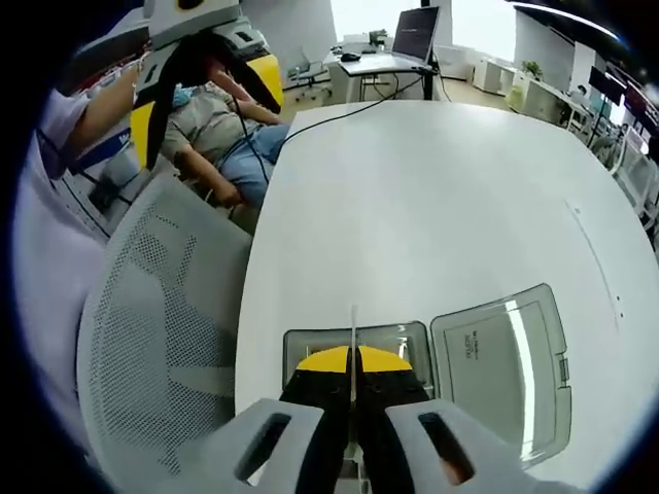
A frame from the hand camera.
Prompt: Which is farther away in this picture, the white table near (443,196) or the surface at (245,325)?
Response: white table near (443,196)

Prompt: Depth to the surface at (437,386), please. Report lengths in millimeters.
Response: 129

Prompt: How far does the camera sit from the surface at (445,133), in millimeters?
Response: 394

